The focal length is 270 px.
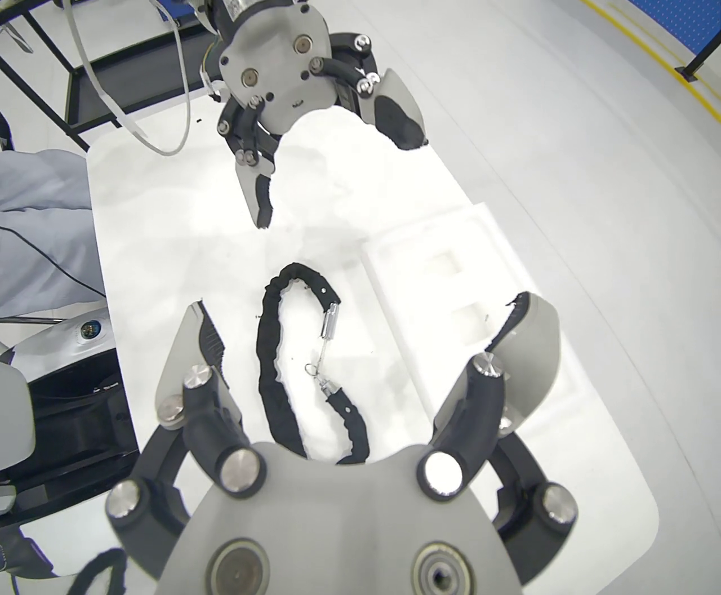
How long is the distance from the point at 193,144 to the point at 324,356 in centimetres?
45.1

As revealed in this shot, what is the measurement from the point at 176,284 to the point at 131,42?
2.130 m

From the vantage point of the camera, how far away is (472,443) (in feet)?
0.210

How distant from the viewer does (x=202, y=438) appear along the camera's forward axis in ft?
0.214

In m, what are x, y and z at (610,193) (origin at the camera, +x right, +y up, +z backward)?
(1.184, 0.432, -1.141)

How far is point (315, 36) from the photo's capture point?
0.157m

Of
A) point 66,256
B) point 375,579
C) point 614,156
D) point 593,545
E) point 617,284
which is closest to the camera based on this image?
point 375,579

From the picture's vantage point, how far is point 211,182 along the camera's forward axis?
456 millimetres

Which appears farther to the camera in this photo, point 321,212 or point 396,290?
point 321,212

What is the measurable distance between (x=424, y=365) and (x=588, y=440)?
0.259 meters

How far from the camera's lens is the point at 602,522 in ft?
1.016

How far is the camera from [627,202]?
3.706 ft

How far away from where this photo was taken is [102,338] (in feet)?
1.957

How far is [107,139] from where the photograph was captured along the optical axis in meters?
0.484

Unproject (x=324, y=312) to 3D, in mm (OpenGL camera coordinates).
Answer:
(-43, -37, -394)

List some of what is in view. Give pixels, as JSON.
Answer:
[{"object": "chain", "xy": [269, 349]}]

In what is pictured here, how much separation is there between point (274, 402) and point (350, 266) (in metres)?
0.215

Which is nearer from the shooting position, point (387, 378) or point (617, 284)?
point (387, 378)
